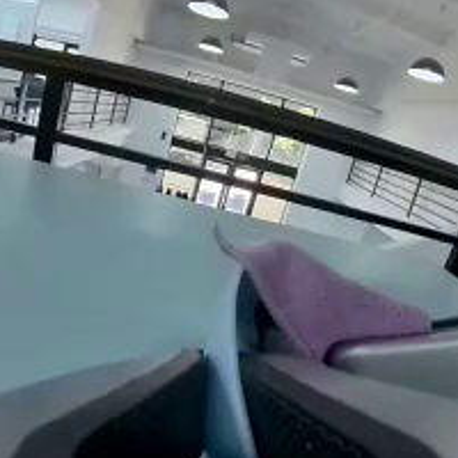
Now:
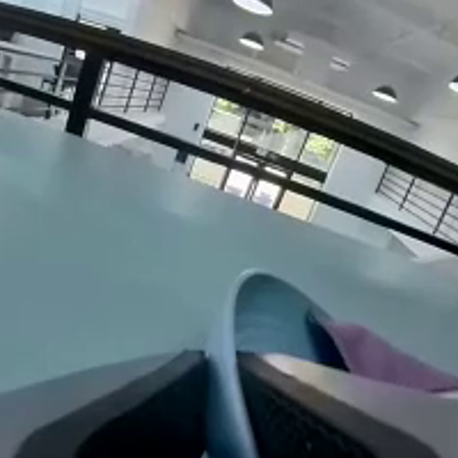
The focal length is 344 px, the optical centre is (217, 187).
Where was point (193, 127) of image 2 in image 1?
[160, 136]
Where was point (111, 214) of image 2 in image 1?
[87, 240]
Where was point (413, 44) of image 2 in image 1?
[369, 35]
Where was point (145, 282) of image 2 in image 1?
[129, 306]
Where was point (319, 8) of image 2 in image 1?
[274, 7]
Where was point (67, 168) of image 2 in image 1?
[39, 196]
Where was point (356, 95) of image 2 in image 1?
[318, 89]
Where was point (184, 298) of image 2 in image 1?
[169, 318]
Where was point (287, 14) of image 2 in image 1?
[243, 16]
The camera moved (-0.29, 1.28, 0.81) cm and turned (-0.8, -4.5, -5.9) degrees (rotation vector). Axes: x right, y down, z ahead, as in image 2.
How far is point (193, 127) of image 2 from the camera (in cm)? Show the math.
Same point in image 1: (160, 136)
Lens distortion: small
Corrected for the turn = (160, 136) rotated by (0.8, 4.5, 5.9) degrees = (193, 127)
Shift in x = 193 - 193 = 0 px, too small to triangulate
Depth ≈ 733.7 cm
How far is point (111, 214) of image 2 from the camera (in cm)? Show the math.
Same point in image 1: (87, 240)
Lens distortion: too large to triangulate
Depth ≈ 45.1 cm
